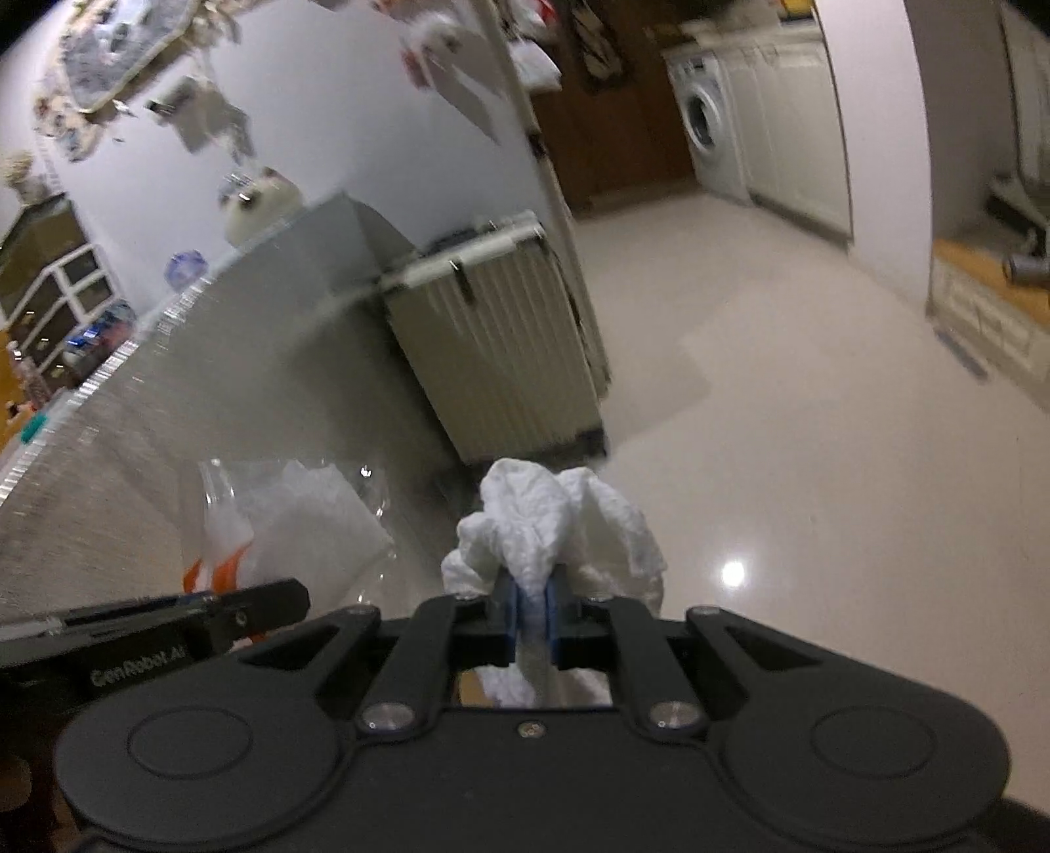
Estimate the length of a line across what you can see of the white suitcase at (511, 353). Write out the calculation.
Real size: about 34.1 cm
Opposite edges: (425, 390), (578, 326)
Size in the image = sqrt((578 - 425)^2 + (390 - 326)^2) = 166 px
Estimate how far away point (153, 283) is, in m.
0.945
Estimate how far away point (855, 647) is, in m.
0.619
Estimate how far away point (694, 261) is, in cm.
178.8
